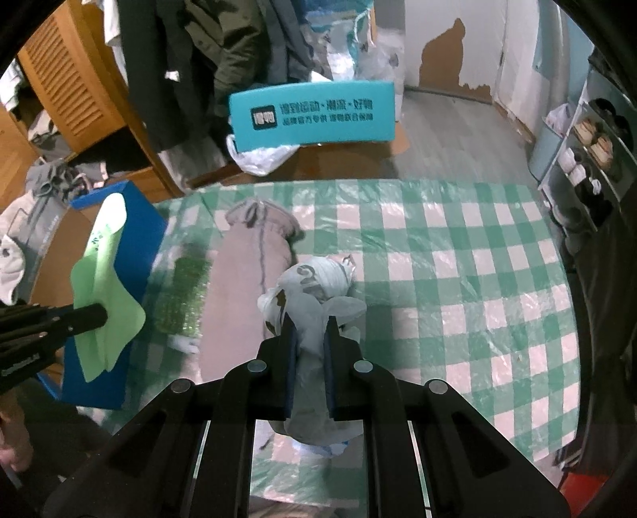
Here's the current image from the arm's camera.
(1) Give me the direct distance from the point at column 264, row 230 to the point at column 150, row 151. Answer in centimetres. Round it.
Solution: approximately 76 centimetres
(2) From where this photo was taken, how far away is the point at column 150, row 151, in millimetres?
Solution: approximately 690 millimetres
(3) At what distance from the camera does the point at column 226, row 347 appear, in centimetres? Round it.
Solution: approximately 21 centimetres
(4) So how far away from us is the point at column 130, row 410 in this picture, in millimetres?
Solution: approximately 211 millimetres
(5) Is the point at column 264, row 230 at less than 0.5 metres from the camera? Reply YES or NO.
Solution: YES
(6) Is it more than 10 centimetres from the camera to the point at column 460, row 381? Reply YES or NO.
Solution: YES
